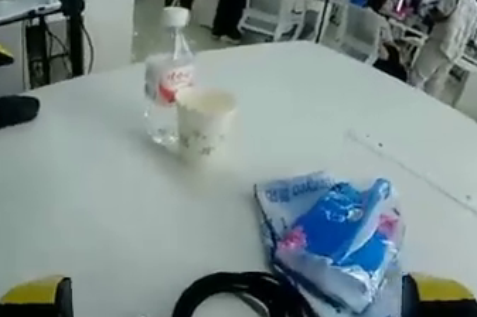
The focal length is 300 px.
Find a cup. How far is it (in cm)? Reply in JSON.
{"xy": [205, 112], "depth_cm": 32.1}
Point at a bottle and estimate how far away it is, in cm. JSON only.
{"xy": [167, 70], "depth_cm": 33.6}
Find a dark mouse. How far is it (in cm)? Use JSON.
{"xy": [10, 109], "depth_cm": 36.7}
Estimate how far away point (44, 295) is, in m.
0.08
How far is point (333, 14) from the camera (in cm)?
344.1
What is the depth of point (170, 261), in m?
0.25
